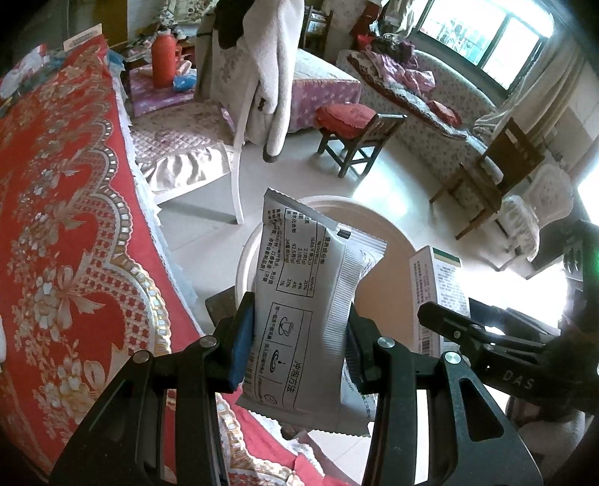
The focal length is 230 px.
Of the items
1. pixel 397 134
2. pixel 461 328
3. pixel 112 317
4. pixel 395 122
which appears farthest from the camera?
pixel 397 134

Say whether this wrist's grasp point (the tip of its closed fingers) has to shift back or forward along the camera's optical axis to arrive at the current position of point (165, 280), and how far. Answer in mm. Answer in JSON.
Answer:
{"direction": "forward", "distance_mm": 65}

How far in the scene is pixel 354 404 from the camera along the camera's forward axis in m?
0.079

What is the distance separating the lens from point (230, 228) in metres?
1.043

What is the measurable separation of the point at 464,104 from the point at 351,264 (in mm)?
2657

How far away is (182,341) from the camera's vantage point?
6.46 inches

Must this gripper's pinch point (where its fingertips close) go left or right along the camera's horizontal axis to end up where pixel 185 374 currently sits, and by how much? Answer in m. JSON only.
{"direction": "left", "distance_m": 0.034}

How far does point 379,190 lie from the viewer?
1.428 meters

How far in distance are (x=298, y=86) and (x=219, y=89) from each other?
651 millimetres

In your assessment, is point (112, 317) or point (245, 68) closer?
point (112, 317)

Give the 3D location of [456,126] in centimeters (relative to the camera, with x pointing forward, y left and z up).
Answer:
(155.1, -147.7, 109.2)

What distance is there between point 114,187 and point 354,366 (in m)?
0.291

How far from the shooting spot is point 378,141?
1218 millimetres

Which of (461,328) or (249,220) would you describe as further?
(249,220)

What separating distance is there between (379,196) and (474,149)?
0.964 m

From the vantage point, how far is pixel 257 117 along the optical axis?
592 millimetres

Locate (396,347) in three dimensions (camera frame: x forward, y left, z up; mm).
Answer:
(71, -36, -37)

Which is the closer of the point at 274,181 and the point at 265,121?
the point at 265,121

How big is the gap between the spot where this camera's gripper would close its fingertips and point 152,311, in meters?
0.126

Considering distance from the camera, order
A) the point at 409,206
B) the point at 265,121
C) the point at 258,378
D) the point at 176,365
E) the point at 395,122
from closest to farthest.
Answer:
the point at 176,365 < the point at 258,378 < the point at 265,121 < the point at 395,122 < the point at 409,206

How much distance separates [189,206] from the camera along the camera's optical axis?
3.429 ft

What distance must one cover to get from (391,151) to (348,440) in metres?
1.990

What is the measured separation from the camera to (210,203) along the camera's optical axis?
1.079 metres

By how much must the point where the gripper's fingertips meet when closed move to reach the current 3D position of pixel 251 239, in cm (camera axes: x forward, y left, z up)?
(13.3, 5.2, 4.1)

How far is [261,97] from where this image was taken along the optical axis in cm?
51.2

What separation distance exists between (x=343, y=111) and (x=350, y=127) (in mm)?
149

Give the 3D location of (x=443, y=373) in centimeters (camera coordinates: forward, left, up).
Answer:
(5.7, -5.0, -4.4)
